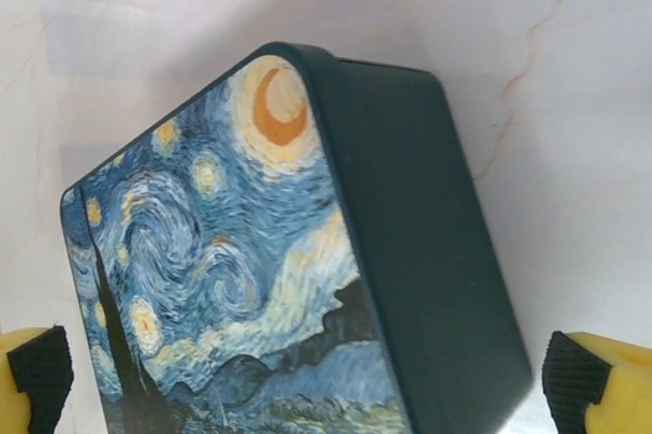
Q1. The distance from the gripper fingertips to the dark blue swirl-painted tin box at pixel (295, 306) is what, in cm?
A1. 3 centimetres

